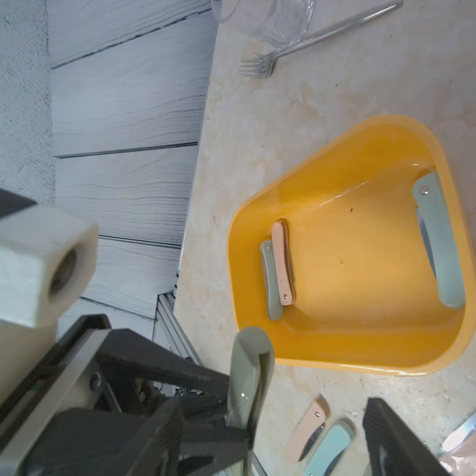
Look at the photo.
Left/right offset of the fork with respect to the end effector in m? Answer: 0.033 to the left
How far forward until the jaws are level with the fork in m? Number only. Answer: 0.387
